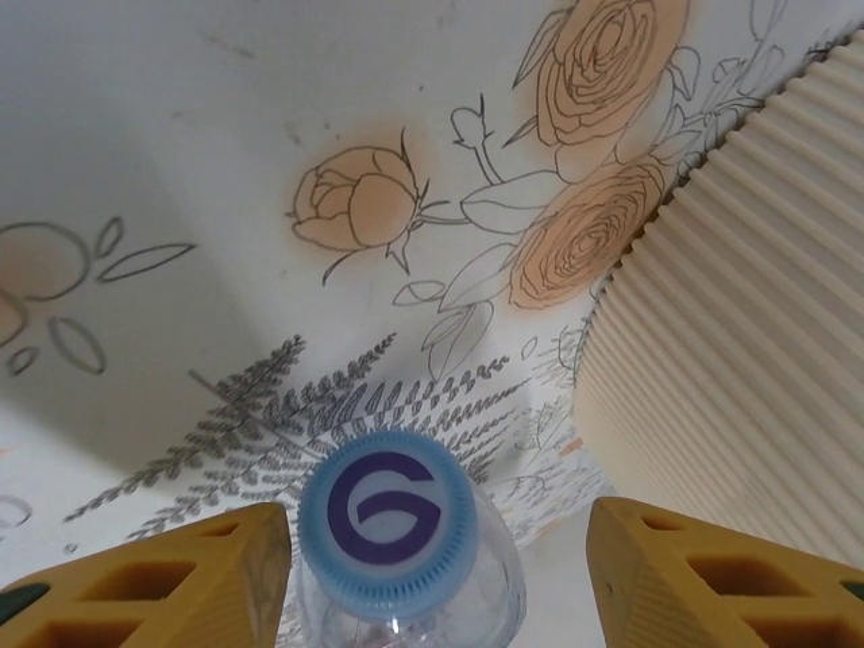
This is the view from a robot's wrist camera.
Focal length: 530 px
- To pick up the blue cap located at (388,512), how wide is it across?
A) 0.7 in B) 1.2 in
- B
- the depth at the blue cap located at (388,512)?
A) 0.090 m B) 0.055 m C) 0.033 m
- A
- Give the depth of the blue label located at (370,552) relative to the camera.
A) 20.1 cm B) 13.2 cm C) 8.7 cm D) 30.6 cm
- C
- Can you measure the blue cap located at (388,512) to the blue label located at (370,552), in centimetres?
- 0.7 cm
